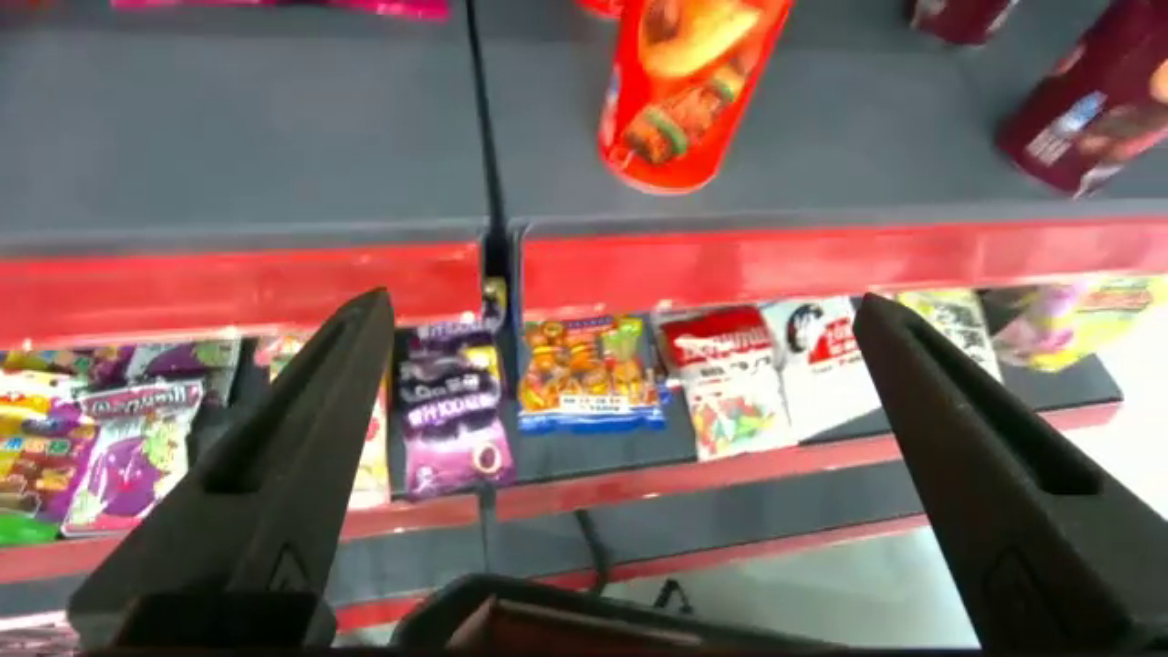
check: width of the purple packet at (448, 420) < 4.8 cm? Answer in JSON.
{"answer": false}
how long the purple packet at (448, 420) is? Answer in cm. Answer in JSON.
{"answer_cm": 15.1}
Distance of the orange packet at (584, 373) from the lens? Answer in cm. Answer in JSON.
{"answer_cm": 66.2}
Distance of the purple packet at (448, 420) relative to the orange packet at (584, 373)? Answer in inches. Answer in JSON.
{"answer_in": 6.2}
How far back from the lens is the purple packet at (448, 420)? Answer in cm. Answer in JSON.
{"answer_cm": 63.3}
